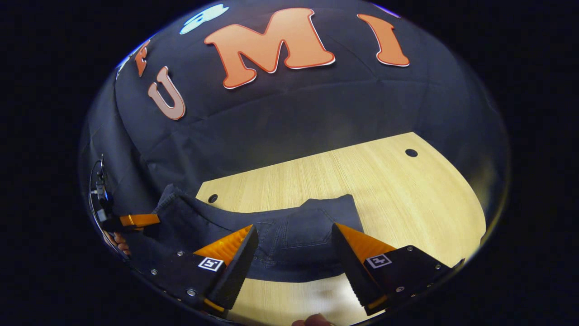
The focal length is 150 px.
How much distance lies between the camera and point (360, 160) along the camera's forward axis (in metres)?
0.470

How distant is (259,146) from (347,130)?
0.340 m

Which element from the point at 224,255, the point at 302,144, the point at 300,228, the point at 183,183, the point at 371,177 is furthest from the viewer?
the point at 183,183

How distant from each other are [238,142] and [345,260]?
546mm

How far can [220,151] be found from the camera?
1.849 feet

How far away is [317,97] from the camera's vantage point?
40.7 cm

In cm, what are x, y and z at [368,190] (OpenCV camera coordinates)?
(22.0, 7.6, 36.3)

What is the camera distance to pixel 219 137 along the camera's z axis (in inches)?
20.47

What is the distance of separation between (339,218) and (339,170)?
0.207 m

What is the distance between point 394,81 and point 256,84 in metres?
0.481

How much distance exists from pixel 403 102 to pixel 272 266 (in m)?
0.724

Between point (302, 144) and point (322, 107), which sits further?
point (302, 144)

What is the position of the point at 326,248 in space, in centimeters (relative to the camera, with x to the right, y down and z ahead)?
(7.6, 19.4, 25.2)

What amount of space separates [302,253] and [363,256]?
0.751 feet

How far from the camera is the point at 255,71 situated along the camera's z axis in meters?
0.343

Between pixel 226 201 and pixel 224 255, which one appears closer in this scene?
pixel 224 255

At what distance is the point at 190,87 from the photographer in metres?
0.353

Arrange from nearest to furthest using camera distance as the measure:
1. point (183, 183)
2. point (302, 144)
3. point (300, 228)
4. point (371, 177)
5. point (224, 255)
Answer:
point (224, 255) < point (300, 228) < point (371, 177) < point (302, 144) < point (183, 183)

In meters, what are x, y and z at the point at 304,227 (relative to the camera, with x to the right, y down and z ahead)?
(0.033, 0.161, 0.311)

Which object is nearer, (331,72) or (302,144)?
(331,72)

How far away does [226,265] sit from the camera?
0.071m

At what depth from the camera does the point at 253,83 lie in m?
0.372

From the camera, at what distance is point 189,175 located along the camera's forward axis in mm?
674
